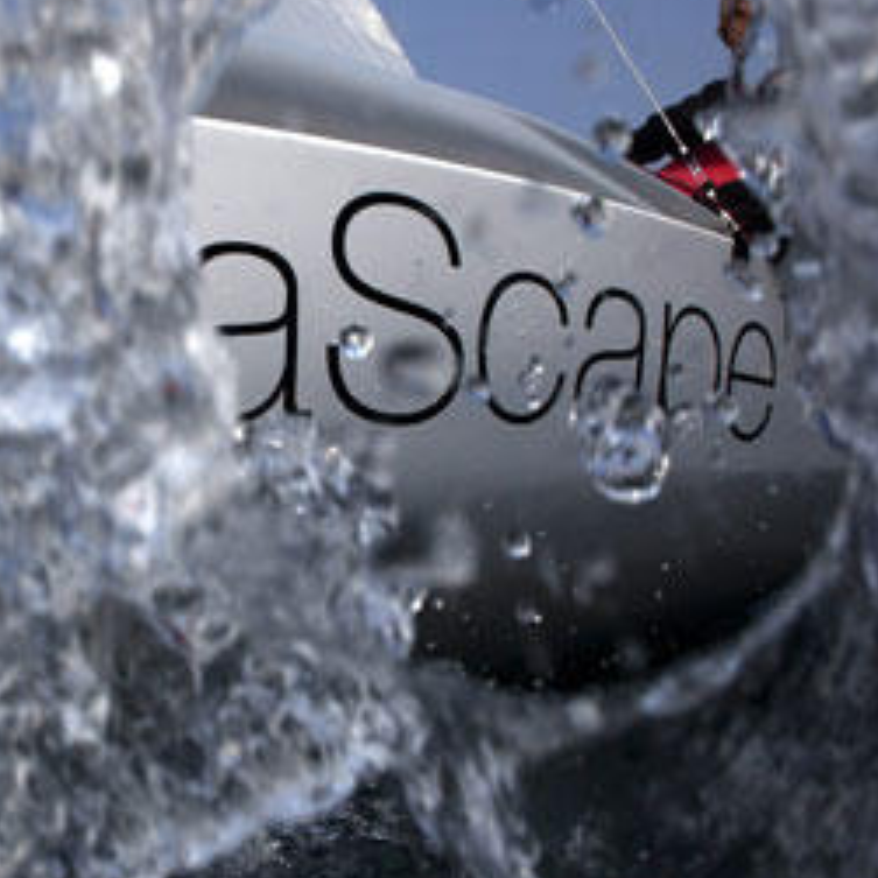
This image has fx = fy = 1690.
**Report the depth value at the boat hull.**
3.8 m

